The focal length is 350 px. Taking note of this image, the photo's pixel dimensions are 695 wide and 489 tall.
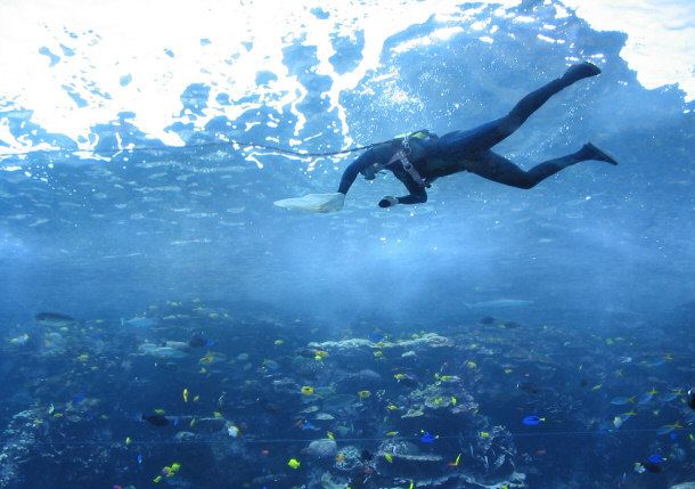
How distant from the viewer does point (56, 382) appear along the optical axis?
16.6 metres

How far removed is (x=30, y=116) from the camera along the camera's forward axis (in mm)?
12188

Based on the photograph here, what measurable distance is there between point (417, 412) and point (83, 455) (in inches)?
461

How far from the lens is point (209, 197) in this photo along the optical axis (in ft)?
67.7

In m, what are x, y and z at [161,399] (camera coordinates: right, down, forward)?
(-8.17, 6.80, 15.46)

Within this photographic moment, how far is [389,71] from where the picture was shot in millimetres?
11836

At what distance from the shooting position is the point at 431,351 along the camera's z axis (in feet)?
56.0

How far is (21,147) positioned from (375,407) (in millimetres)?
17220

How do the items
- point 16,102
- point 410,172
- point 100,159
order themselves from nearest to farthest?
1. point 410,172
2. point 16,102
3. point 100,159

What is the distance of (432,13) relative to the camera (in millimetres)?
9773

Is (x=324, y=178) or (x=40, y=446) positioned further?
(x=324, y=178)

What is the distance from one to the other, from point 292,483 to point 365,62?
13506 millimetres

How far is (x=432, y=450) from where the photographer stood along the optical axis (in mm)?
11297

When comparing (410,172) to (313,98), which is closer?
(410,172)

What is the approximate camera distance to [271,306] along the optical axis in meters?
43.4

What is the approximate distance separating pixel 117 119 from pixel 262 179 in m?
7.24

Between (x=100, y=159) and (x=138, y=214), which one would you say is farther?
(x=138, y=214)

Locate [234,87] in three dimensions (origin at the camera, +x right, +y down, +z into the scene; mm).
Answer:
(-3842, -5328, 11945)

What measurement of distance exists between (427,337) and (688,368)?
13238 millimetres

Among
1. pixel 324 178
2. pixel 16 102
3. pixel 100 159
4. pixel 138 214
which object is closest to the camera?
pixel 16 102

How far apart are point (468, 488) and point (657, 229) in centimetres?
2975

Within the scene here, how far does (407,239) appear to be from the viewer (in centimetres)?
3431

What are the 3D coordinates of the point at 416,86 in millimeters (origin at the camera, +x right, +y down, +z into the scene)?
(2435, -5595, 12453)
